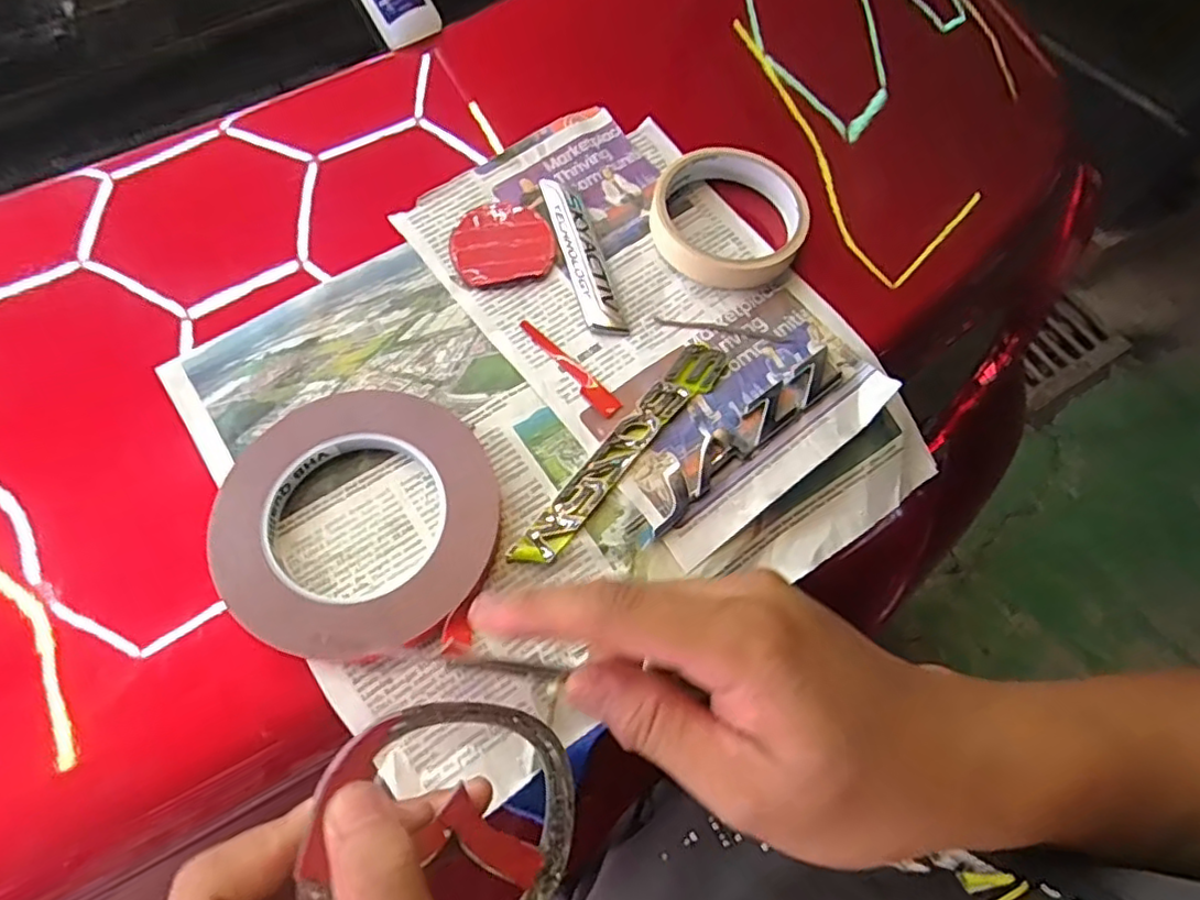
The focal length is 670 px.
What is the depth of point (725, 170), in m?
0.374
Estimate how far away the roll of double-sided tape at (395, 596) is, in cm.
30.9
